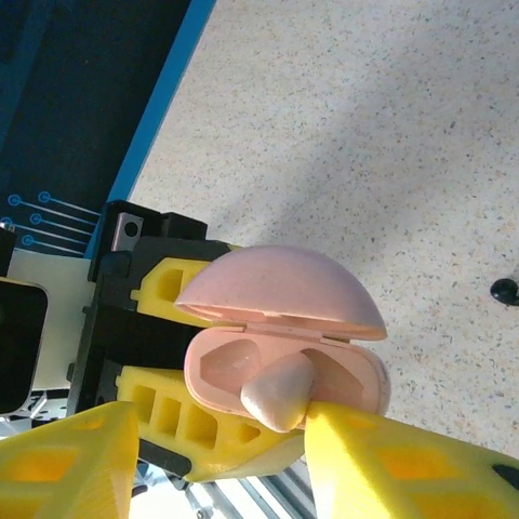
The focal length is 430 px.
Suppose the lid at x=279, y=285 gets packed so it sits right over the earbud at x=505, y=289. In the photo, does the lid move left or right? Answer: Right.
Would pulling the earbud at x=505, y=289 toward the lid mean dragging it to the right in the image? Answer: No.
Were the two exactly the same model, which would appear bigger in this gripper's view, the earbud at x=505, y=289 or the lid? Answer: The lid.
